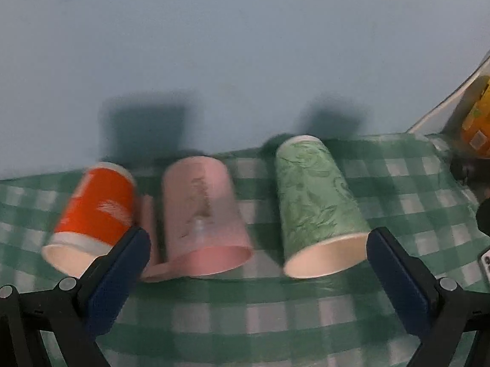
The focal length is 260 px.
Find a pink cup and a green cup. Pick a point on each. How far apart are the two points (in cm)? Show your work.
Pink cup: at (205, 232), depth ≈ 18.9 cm
Green cup: at (326, 230), depth ≈ 18.8 cm
Offset across the image ≈ 9.1 cm
Depth offset = 18.9 − 18.8 = 0.1 cm
Total distance = √(offset across the image² + depth offset²) = √(9.1² + 0.1²) = 9.1 cm
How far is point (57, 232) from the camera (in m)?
0.163
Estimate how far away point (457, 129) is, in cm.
38.1
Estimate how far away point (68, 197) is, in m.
0.268
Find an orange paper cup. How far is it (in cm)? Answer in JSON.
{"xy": [96, 217], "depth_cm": 18.8}
